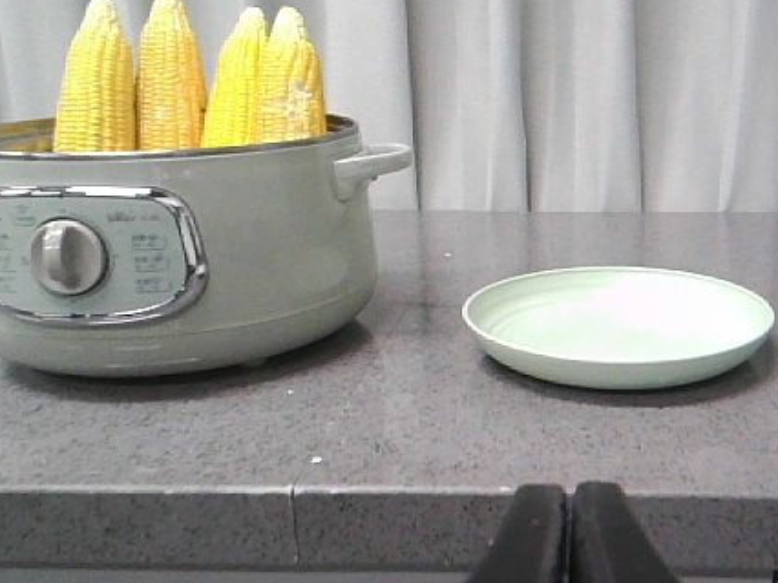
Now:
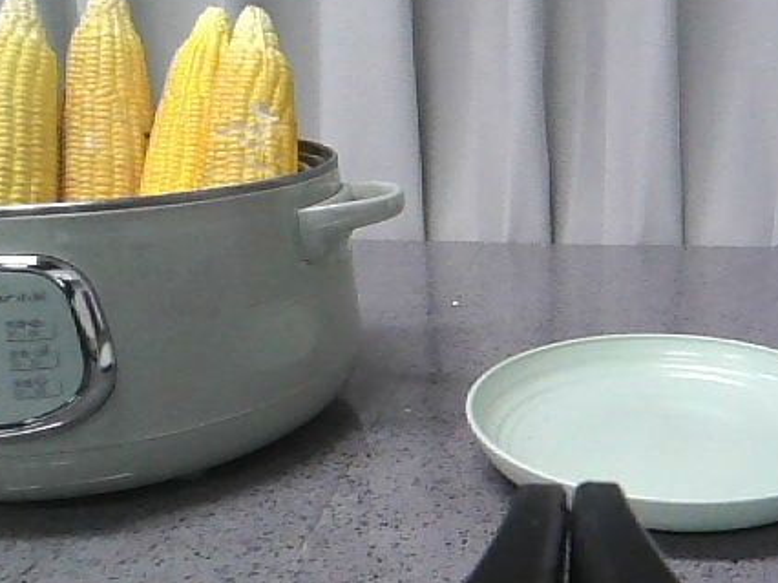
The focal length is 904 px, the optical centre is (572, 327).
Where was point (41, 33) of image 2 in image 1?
[120, 29]
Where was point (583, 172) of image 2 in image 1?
[555, 150]
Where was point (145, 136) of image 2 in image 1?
[202, 110]
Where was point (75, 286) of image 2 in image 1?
[181, 210]
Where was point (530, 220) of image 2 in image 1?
[509, 190]
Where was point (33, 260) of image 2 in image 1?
[148, 191]
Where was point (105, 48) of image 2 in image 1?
[169, 40]
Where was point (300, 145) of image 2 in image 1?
[327, 117]
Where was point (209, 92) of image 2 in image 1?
[254, 75]
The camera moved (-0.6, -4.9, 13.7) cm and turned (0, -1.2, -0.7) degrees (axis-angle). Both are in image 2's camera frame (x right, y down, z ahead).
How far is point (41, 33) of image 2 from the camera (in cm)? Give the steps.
Match in image 1: (120, 29)
Lens distortion: small
Without the rotation = (120, 29) rotated by (0, 1.2, 0.7) degrees = (147, 27)
Parallax in x = 147 - 41 = 106 px
Pixels from centre = 147 - 572 = -425 px
Depth = (focal length × move right - pixels from centre × move ahead) / parallax = (904 × (-0.6) - (-425) × 13.7) / 106 = (-542.4 - (-5822.5)) / 106 = 5280.1 / 106 = 49.8 cm
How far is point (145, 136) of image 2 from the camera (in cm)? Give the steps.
Match in image 1: (202, 110)
Lens distortion: small
Without the rotation = (202, 110) rotated by (0, 1.2, 0.7) degrees = (227, 107)
Parallax in x = 227 - 145 = 82 px
Pixels from centre = 227 - 572 = -345 px
Depth = (focal length × move right - pixels from centre × move ahead) / parallax = (904 × (-0.6) - (-345) × 13.7) / 82 = (-542.4 - (-4726.5)) / 82 = 4184.1 / 82 = 51.0 cm
